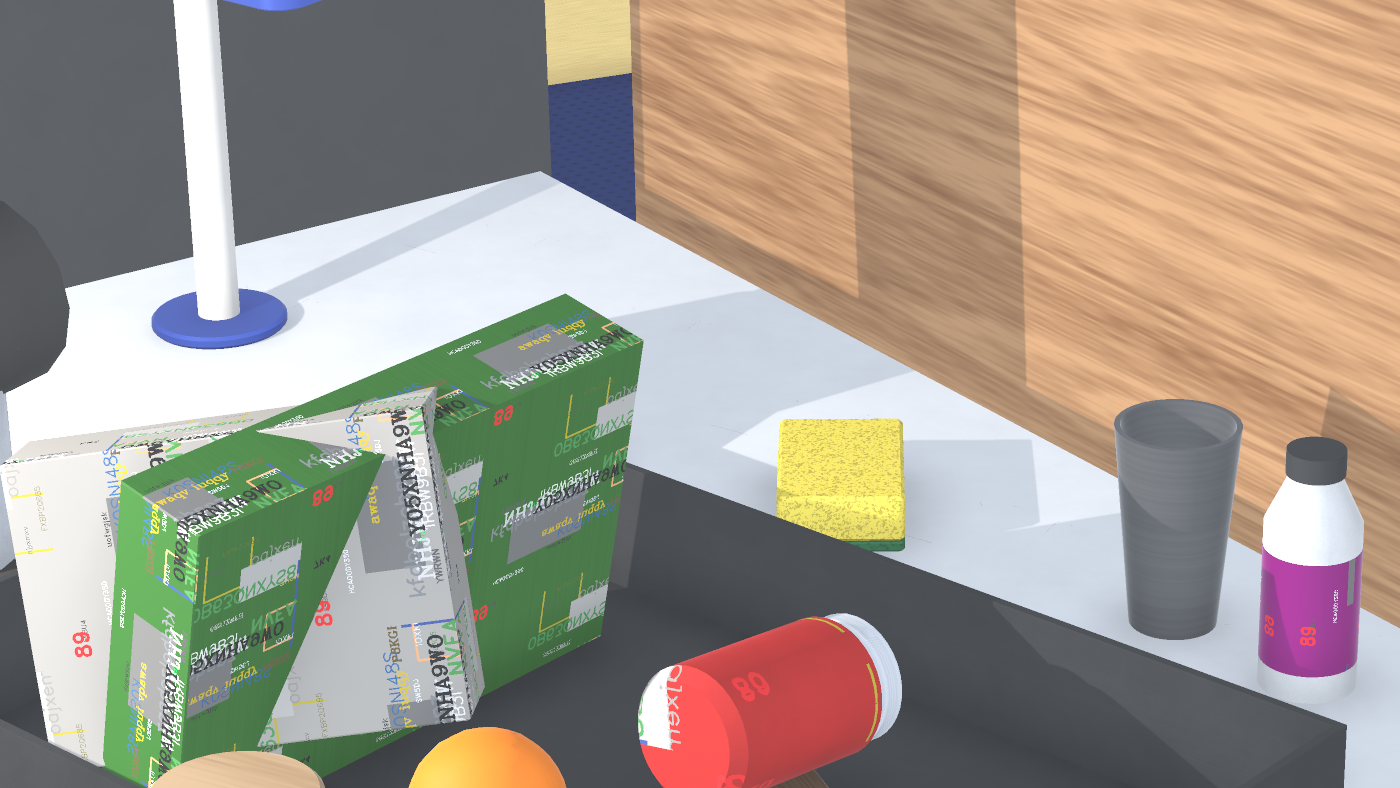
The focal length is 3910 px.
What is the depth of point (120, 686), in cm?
183.3
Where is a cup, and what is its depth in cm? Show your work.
Location: (1175, 511)
Edges: (1178, 399), (1178, 639)
Span in the image = 639 - 399 = 240 px
Physical span: about 12.5 cm
Distance from the camera = focal length * physical span / span in the image = 3910 * 12.5 / 240 = 203.6 cm
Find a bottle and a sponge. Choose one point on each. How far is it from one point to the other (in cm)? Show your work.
Bottle: at (1311, 578), depth: about 193.6 cm
Sponge: at (844, 479), depth: about 214.3 cm
Offset across the image: about 22.8 cm
Depth offset = 214.3 - 193.6 = 20.7 cm
Distance = sqrt(offset across the image^2 + depth offset^2) = sqrt(22.8^2 + 20.7^2) = 30.8 cm
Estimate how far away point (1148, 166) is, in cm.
226.0
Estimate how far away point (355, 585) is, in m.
1.841
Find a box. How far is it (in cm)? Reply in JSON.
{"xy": [292, 510], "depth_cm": 179.5}
